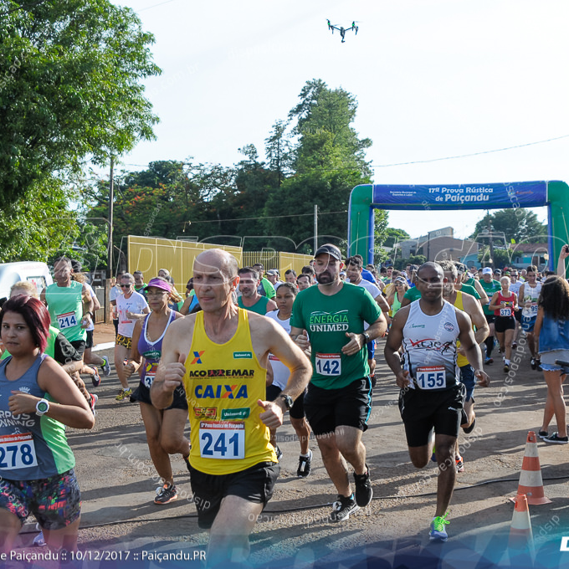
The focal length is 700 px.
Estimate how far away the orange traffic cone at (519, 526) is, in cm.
432.8
